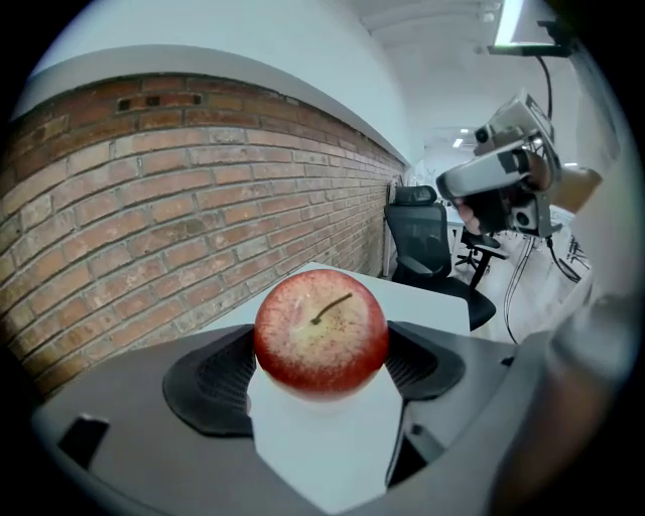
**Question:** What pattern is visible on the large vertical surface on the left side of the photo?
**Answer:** Rows of bricks separated by mortar lines

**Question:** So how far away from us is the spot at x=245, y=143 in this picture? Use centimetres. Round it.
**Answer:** 37 centimeters

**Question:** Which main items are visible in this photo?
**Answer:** An apple, an office chair, a white table, a wall and gripper devices

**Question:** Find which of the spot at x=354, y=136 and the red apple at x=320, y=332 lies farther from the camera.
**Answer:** the spot at x=354, y=136

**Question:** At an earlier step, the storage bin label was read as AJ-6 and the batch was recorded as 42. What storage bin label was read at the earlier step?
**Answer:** AJ-6

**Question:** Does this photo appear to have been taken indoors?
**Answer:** Yes, indoors

